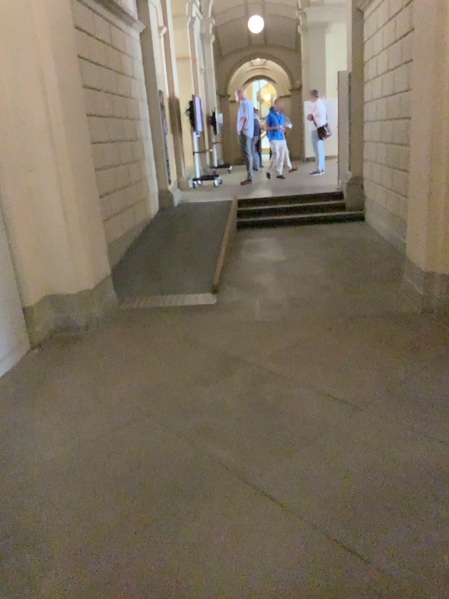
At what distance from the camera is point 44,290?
3988 mm

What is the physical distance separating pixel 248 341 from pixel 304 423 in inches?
45.8

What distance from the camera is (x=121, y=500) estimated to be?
7.05 ft

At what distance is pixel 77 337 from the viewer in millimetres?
4004

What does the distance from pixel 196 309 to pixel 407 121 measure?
2.49 meters

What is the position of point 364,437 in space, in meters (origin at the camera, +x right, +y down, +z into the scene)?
(0.69, 0.71, 2.45)

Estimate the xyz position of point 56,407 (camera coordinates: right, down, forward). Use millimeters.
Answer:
(-987, 673, 2963)

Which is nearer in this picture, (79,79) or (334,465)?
(334,465)

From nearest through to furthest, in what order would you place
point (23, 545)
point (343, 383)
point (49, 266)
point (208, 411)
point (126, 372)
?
point (23, 545), point (208, 411), point (343, 383), point (126, 372), point (49, 266)

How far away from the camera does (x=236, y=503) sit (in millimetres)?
2076

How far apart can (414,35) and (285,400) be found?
2839 millimetres

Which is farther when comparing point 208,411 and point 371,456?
point 208,411

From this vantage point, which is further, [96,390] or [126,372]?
[126,372]

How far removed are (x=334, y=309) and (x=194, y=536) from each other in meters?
2.61

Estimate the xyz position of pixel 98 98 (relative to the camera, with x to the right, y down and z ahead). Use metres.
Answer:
(-1.16, -1.81, 4.67)

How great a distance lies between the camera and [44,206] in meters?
3.79

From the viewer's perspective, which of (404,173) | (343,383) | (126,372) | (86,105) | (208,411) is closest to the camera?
(208,411)

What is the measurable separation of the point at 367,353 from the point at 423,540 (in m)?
1.62

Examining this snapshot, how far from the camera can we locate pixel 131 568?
1802 mm

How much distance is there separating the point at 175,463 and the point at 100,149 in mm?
3455

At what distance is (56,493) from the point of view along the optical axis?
2223 millimetres

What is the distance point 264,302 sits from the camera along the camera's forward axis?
4.49 m

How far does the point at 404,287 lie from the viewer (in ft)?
14.5
